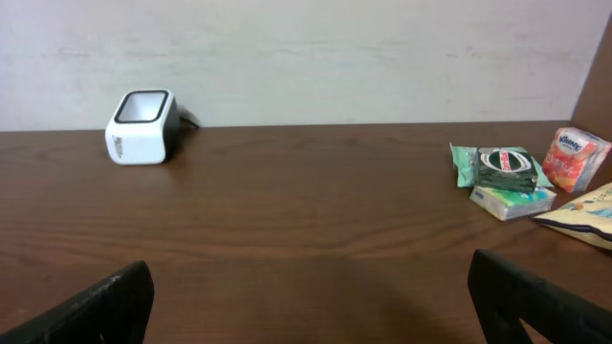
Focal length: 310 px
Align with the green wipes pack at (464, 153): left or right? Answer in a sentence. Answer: To grasp the green wipes pack at (464, 153), the jaws have to slide right.
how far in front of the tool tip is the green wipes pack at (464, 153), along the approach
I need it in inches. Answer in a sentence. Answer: Along where the gripper points, the separation between its tips and the green wipes pack at (464, 153) is 13.7 inches.
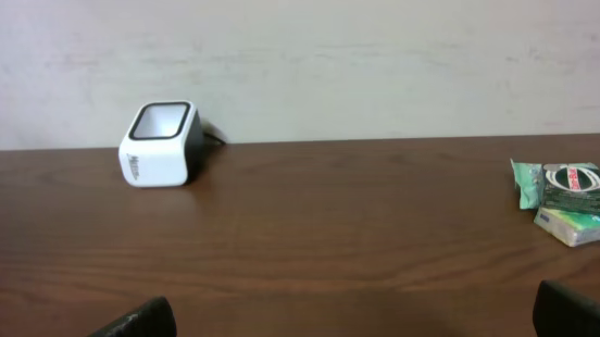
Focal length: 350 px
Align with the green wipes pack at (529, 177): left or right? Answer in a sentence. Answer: To grasp the green wipes pack at (529, 177), the jaws have to slide right.
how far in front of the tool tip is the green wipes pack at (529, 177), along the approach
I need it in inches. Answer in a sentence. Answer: Along where the gripper points, the separation between its tips and the green wipes pack at (529, 177) is 13.2 inches.
